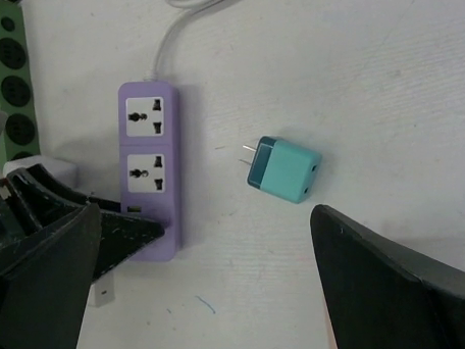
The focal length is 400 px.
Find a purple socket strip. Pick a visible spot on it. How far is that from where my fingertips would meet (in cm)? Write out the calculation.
Where the fingertips would meet: at (205, 213), depth: about 14.9 cm
Purple socket strip: at (150, 123), depth: about 35.6 cm
Ahead = object depth - fingertip depth = 35.6 - 14.9 = 20.7 cm
Right of the fingertips: about -5.1 cm
Down from the fingertips: about -5.5 cm
Straight-line distance = sqrt(ahead^2 + right^2 + down^2) = sqrt(20.7^2 + (-5.1)^2 + (-5.5)^2) = 22.0 cm
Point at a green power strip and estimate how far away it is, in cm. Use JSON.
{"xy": [7, 87], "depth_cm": 44.9}
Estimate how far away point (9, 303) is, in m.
0.082
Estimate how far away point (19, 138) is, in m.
0.454
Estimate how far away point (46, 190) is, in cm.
29.5
